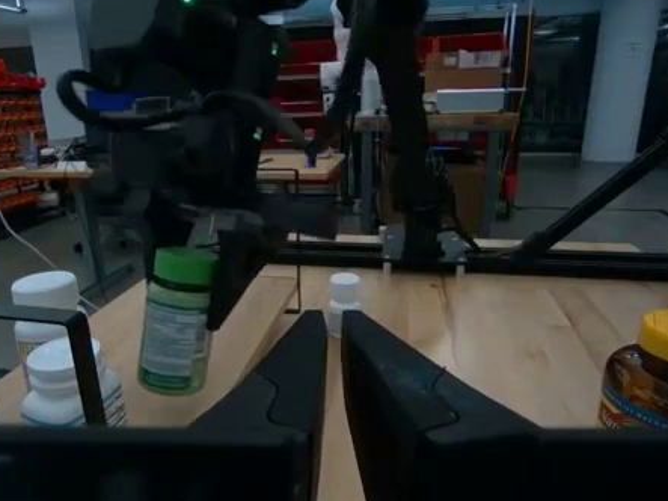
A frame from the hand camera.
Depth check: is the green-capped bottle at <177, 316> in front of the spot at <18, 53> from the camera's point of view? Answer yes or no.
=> Yes
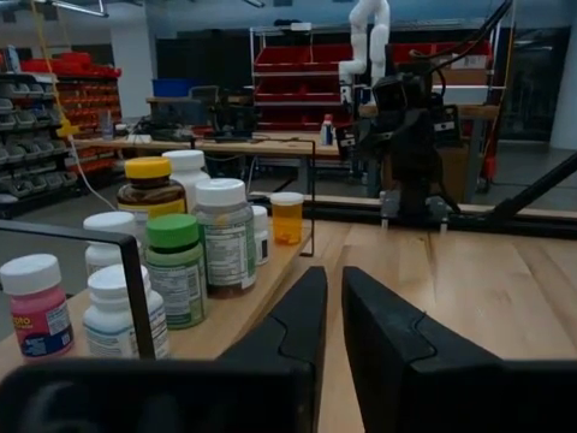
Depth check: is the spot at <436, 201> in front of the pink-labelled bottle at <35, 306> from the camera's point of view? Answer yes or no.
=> No
